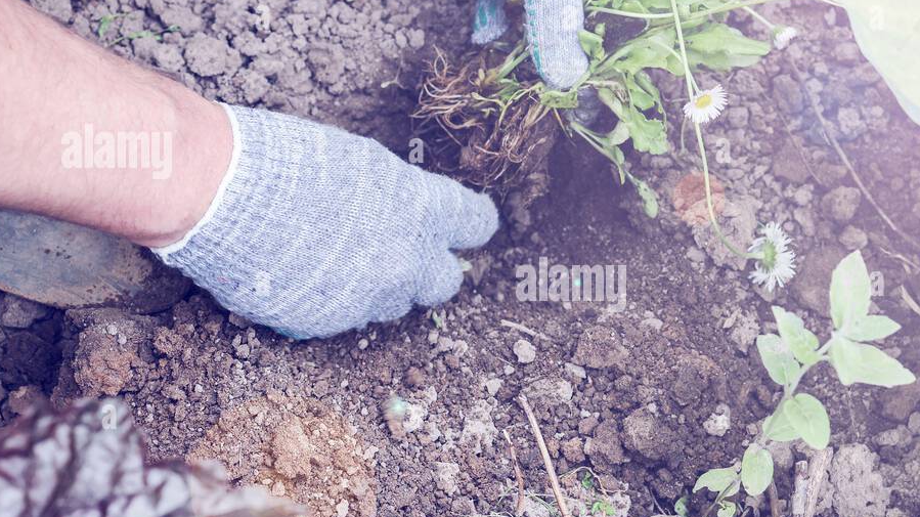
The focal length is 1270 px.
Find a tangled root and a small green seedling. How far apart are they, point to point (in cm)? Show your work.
Tangled root: at (486, 126), depth ≈ 66.0 cm
Small green seedling: at (792, 372), depth ≈ 56.8 cm
Difference across the image ≈ 19.0 cm
Depth difference = 66.0 - 56.8 = 9.2 cm
Distance = √(difference across the image² + depth difference²) = √(19.0² + 9.2²) = 21.1 cm
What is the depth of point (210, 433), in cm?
60.3
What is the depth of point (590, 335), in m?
0.641
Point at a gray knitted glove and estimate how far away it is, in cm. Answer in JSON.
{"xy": [326, 231], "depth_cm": 62.6}
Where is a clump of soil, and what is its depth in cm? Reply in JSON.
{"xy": [299, 476], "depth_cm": 59.4}
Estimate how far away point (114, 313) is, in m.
0.625
